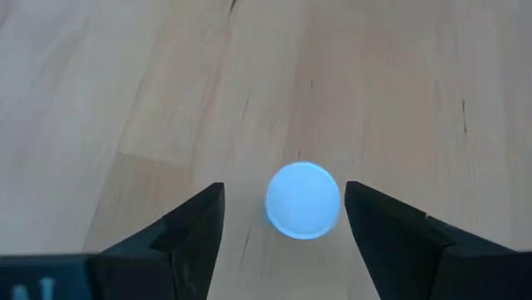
Tell me how wide the white cap at <302, 204> is. I need it in m.
0.026 meters
What distance separates the white cap at <302, 204> from the camera, in m?
0.094 meters
